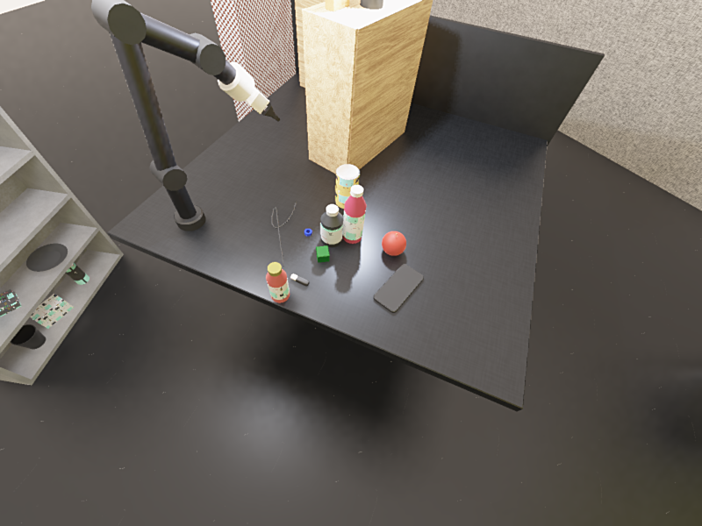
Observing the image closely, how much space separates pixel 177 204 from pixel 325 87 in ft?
1.660

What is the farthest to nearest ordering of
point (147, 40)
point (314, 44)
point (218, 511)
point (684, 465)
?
point (684, 465) → point (218, 511) → point (314, 44) → point (147, 40)

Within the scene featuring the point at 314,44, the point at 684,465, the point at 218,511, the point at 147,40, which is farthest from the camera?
the point at 684,465

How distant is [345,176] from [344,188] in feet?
0.131

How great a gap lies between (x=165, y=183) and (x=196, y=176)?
11.66 inches

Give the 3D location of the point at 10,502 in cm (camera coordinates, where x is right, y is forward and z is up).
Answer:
(-113.5, 108.3, -80.1)

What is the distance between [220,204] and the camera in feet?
3.205

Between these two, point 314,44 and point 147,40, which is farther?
point 314,44

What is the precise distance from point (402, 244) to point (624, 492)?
51.83 inches

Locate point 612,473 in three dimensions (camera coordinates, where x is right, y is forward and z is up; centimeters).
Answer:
(100.3, 124.6, -81.1)

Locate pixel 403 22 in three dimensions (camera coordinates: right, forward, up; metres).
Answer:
(0.139, 0.866, 0.643)

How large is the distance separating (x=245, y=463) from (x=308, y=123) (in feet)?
3.985

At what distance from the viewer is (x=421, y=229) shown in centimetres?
97.1

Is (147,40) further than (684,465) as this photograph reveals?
No

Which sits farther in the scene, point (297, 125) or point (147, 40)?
point (297, 125)

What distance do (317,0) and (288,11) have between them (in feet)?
3.066

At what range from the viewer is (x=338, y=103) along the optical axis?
0.899 meters

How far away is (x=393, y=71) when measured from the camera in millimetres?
958

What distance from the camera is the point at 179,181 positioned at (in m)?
0.789

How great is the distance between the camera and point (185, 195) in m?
0.838

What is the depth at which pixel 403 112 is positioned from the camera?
3.817 feet

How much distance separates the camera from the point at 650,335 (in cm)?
160.9

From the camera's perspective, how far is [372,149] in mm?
1118
